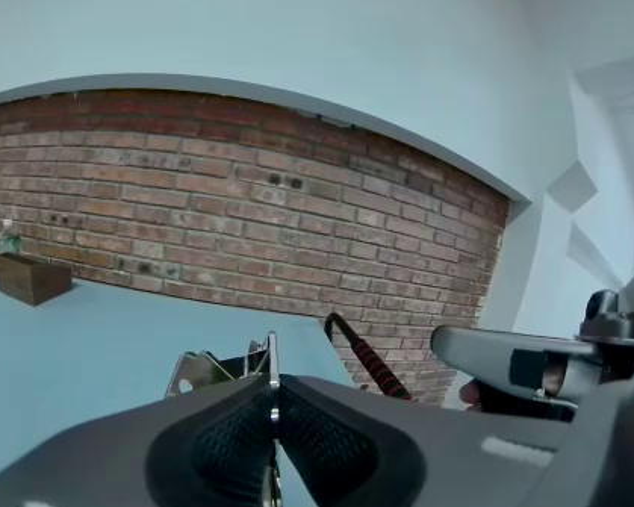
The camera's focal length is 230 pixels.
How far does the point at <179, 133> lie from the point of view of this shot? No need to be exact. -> Maybe 0.58 metres.
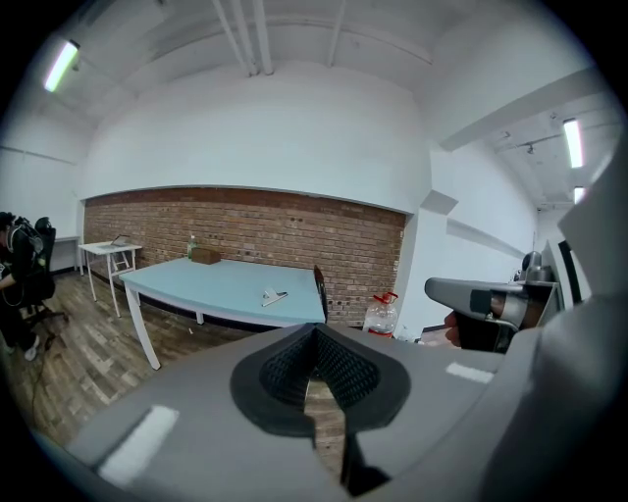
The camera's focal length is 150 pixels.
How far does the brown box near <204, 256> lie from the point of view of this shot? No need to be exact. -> Maybe 1.02 metres.
